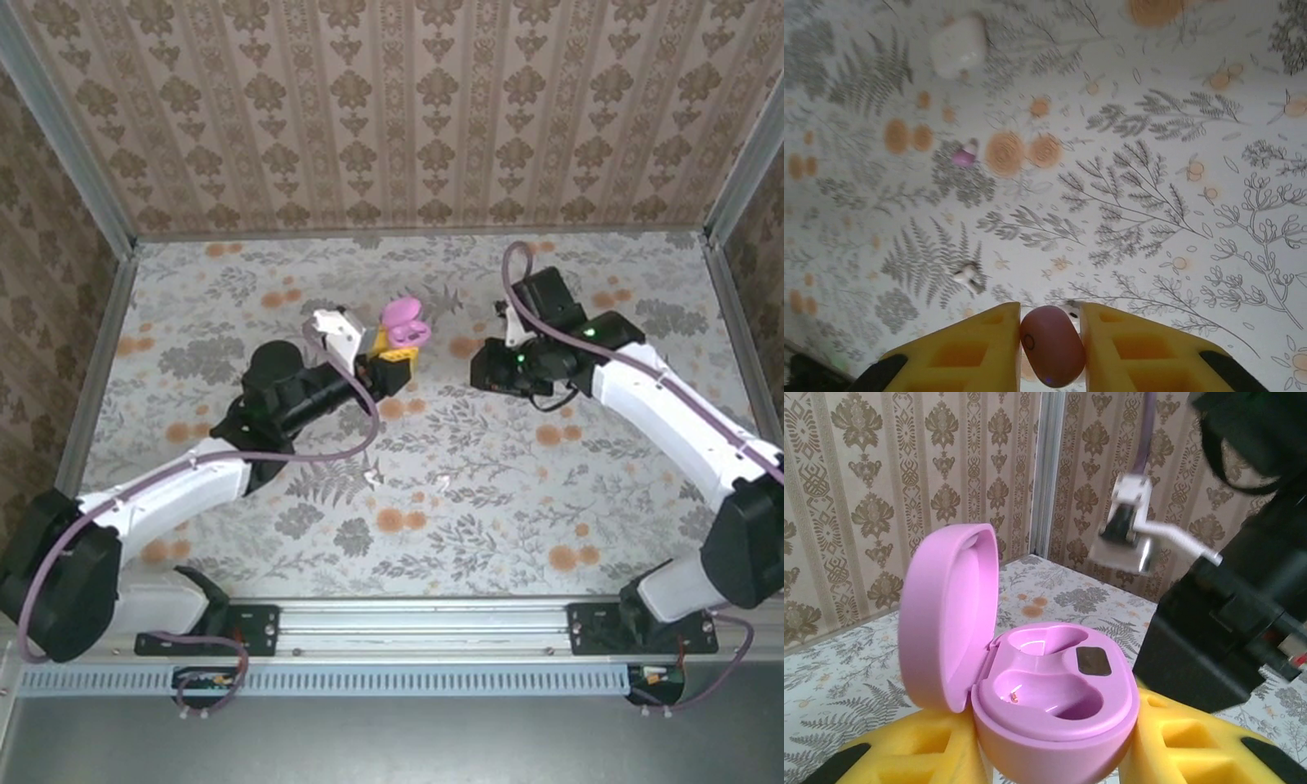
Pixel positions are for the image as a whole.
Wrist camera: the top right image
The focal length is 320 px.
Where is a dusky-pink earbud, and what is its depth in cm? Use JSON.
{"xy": [1053, 354], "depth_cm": 8.4}
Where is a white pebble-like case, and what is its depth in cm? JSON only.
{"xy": [957, 48], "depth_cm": 28.4}
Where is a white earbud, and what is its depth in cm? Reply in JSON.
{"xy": [969, 277], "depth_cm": 30.9}
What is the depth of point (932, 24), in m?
0.323
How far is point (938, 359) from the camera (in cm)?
6.5
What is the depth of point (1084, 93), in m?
0.256
